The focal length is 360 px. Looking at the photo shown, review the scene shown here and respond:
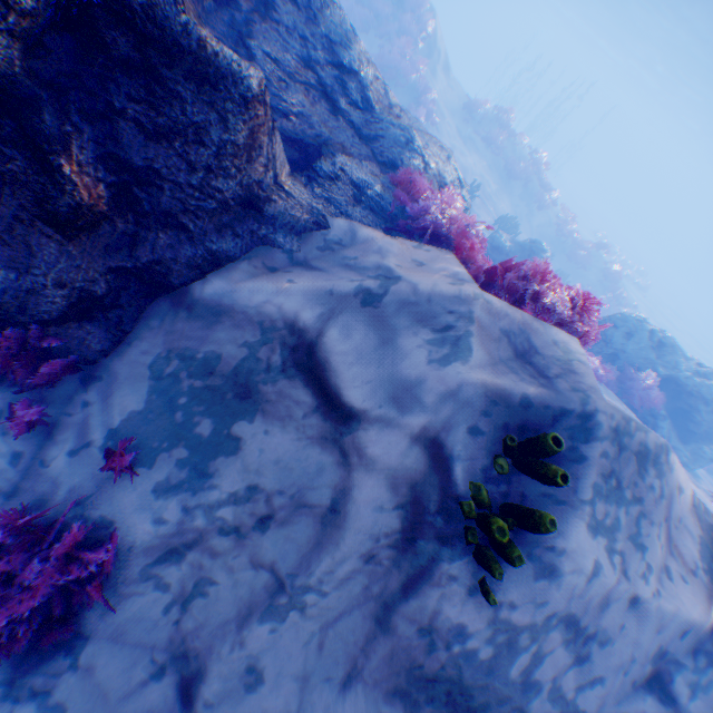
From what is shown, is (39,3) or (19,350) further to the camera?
(19,350)

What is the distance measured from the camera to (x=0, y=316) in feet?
9.76

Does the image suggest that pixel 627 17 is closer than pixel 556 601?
No

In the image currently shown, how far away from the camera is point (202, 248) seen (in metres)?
3.66

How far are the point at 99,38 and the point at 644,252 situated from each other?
7292 centimetres

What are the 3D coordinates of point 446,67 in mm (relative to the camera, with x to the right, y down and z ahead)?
(5126, -16523, 20375)

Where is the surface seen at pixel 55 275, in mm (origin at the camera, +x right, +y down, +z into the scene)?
(-2539, -681, 3004)

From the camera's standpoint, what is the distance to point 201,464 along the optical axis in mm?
3117

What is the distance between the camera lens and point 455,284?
3471 millimetres

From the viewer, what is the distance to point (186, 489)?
308 centimetres

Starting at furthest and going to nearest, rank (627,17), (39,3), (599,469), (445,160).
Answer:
(627,17) > (445,160) > (599,469) > (39,3)

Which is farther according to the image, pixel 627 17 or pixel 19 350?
pixel 627 17

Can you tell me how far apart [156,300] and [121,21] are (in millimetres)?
2166

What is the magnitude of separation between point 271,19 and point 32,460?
5.96 metres

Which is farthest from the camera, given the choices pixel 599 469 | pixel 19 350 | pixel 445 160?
pixel 445 160

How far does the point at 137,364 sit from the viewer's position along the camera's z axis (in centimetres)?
349

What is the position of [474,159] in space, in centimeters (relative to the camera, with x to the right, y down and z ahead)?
(632, -1057, 1917)

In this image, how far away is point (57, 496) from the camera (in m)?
3.17

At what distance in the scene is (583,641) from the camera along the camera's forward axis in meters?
2.83

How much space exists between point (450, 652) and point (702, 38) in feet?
131

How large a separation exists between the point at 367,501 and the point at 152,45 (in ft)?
12.5

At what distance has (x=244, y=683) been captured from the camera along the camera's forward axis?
2.79 metres

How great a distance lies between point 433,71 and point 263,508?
2421 centimetres
